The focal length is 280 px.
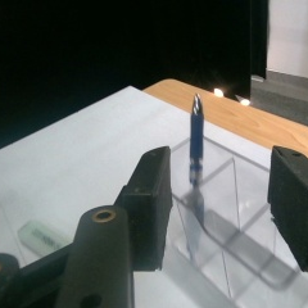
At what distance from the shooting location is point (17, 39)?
3.427ft

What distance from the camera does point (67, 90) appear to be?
1217 millimetres

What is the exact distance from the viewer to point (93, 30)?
3.838 feet

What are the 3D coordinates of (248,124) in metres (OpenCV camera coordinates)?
(0.154, -0.047, 0.438)

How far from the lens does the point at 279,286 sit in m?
0.141

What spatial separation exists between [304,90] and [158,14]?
988mm

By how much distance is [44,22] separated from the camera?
41.98 inches

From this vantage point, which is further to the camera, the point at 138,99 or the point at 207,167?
the point at 138,99

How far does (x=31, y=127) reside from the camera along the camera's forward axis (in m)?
1.198

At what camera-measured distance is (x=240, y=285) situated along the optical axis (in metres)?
0.180

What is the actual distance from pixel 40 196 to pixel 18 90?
85.7 cm

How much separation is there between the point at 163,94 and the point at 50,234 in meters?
0.366

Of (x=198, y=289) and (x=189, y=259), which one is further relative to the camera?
(x=189, y=259)

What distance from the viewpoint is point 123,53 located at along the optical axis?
4.225 ft

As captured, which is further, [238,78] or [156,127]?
[238,78]

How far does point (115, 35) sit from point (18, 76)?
1.384 feet

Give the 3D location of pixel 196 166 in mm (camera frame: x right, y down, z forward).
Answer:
(37, 10, 234)
